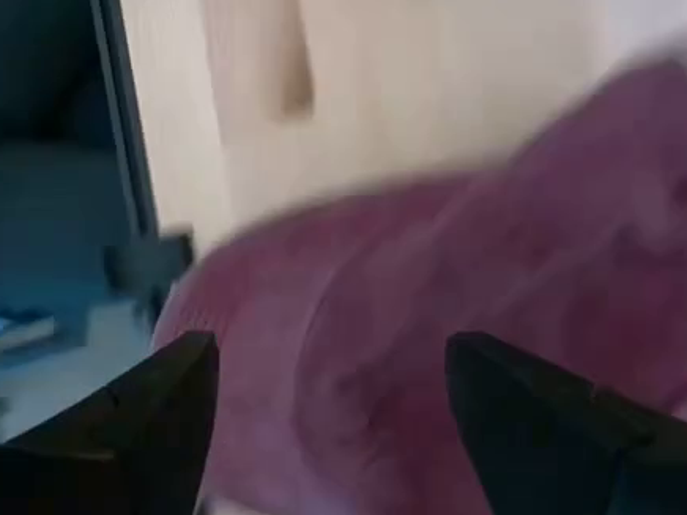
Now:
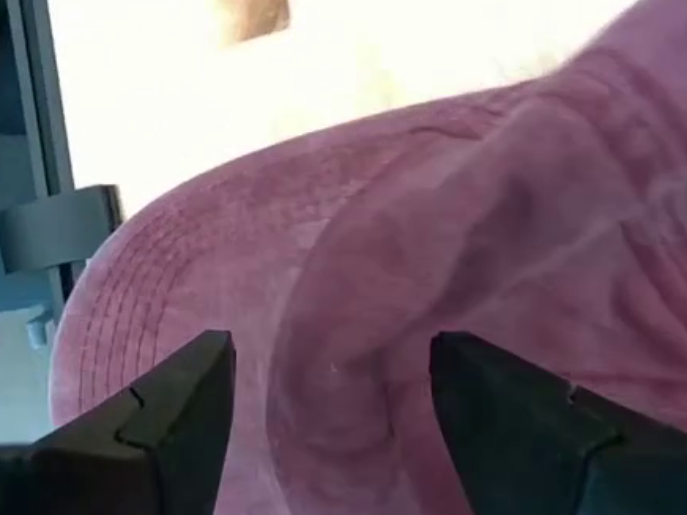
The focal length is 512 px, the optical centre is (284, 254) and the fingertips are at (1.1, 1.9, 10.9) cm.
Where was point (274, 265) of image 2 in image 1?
[302, 297]
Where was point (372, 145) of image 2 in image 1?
[370, 217]
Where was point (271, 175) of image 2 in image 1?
[300, 234]
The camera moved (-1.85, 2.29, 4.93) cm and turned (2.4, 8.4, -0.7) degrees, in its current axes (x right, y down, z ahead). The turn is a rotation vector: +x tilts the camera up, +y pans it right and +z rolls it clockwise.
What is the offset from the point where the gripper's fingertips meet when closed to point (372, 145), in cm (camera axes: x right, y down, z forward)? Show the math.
Same point in image 1: (370, 217)
Lens distortion: small
Without the rotation = (370, 217) rotated by (-2.4, -8.4, 0.7) degrees = (294, 239)
Parallax in y = 239 - 145 = 94 px
Pixels from centre = 239 - 254 = -15 px
Depth = (focal length * move down - pixels from centre * move ahead) / parallax = (512 * 2.29 - (-15) * 4.93) / 94 = (1172.48 - (-73.95)) / 94 = 1246.43 / 94 = 13.3 cm
Right of the camera = (x - centre x) * depth / focal length = (372 - 284) * 13.3 / 512 = 2.3 cm
Down from the camera = (y - centre y) * depth / focal length = (145 - 254) * 13.3 / 512 = -2.8 cm
Offset = (right, down, depth) - fingertips = (2.3, -2.8, 13.3) - (1.1, 1.9, 10.9) = (1.2, -4.7, 2.4) cm
Between the fingers? no
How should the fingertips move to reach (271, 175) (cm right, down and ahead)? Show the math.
Same point in image 1: (300, 234)
Lens distortion: small
Without the rotation = (300, 234) rotated by (-2.4, -8.4, 0.7) degrees = (225, 255)
Parallax in y = 255 - 175 = 80 px
Pixels from centre = 255 - 254 = 1 px
Depth = (focal length * move down - pixels from centre * move ahead) / parallax = (512 * 2.29 - 1 * 4.93) / 80 = (1172.48 - 4.93) / 80 = 1167.55 / 80 = 14.6 cm
Right of the camera = (x - centre x) * depth / focal length = (271 - 284) * 14.6 / 512 = -0.4 cm
Down from the camera = (y - centre y) * depth / focal length = (175 - 254) * 14.6 / 512 = -2.3 cm
Offset = (right, down, depth) - fingertips = (-0.4, -2.3, 14.6) - (1.1, 1.9, 10.9) = (-1.5, -4.2, 3.7) cm
Between the fingers? no
